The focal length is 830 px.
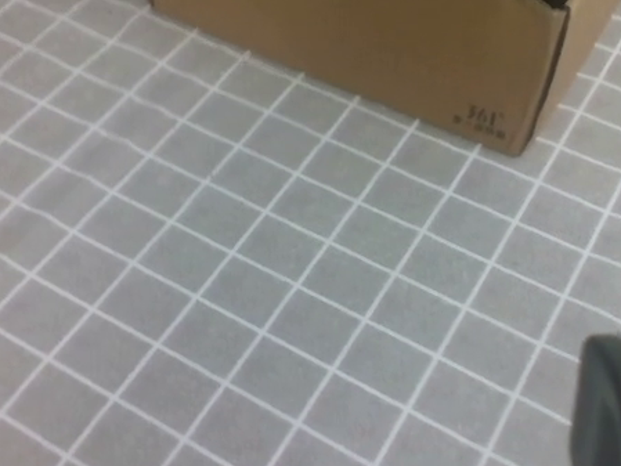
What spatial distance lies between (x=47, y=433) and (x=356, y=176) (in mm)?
255

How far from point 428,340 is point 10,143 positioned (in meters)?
0.318

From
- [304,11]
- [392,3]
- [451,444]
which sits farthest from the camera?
[304,11]

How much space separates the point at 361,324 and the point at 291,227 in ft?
0.279

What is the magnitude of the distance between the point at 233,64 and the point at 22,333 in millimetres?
261

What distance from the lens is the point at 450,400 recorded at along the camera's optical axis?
467mm

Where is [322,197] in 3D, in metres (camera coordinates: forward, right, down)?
(0.557, 0.008, -0.024)

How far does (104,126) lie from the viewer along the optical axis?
1.948 ft

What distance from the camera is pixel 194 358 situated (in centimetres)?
48.2

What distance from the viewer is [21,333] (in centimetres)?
49.1

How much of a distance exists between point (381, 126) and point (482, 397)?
21.8 centimetres

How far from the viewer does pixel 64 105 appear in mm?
605

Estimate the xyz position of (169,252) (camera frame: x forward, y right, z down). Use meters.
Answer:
(0.528, -0.089, 0.012)

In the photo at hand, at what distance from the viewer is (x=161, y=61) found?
2.083 feet

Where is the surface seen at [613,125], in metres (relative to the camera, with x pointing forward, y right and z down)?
(0.599, 0.217, -0.077)

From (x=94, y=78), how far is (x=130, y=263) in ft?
0.573

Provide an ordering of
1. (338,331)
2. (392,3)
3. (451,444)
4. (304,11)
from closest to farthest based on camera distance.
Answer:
(451,444) → (338,331) → (392,3) → (304,11)

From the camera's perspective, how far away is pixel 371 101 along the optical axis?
61.1 cm

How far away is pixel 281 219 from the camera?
1.787ft

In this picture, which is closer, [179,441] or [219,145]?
[179,441]

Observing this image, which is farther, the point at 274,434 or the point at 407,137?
the point at 407,137

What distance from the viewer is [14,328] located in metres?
0.493
